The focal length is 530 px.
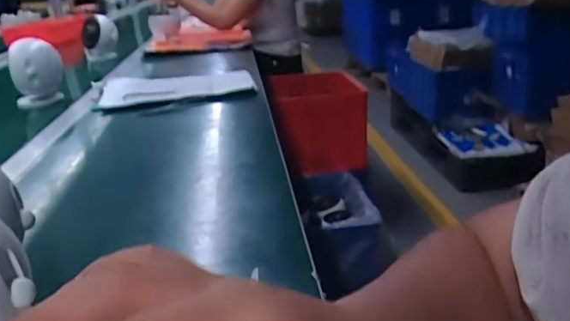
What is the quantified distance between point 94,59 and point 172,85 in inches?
25.15

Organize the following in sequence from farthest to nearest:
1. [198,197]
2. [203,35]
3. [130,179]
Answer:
[203,35]
[130,179]
[198,197]

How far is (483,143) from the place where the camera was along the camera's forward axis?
8.217ft

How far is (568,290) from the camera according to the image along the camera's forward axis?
0.242m

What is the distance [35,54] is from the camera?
1036 mm

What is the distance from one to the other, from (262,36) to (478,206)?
1165 mm

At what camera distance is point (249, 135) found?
81.0 centimetres

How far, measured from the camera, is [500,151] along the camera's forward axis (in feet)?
7.805

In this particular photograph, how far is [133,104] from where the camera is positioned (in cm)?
103.1

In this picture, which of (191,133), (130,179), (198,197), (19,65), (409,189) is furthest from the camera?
(409,189)

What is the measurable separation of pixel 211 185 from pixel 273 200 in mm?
88

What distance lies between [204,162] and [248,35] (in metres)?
1.176

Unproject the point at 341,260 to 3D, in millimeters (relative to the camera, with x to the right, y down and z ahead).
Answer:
(160, 284, 1498)

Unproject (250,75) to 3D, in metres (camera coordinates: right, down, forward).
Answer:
(-0.072, -0.174, 1.090)

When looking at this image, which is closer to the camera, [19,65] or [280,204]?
[280,204]

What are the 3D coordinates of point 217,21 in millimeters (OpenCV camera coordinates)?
(-259, -532, 2035)

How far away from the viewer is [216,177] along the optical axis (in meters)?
0.661

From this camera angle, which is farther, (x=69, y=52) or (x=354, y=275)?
(x=69, y=52)

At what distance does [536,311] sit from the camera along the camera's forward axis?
0.831 feet

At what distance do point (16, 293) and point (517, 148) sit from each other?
7.719 feet

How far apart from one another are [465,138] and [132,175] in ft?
7.107

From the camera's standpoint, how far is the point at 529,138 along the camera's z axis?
92.65 inches

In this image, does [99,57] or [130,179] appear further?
[99,57]
